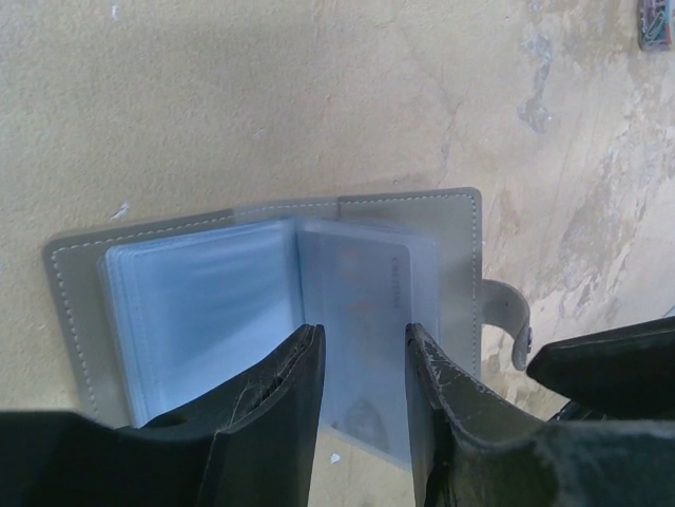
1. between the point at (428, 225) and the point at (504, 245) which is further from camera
The point at (504, 245) is further away.
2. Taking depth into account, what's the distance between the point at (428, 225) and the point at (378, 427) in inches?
My estimate is 3.2 inches.
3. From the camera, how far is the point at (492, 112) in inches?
The depth is 9.6 inches.
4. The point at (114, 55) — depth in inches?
The point at (114, 55) sits about 5.6 inches away.
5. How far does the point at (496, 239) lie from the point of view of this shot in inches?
I'd say 10.6 inches.
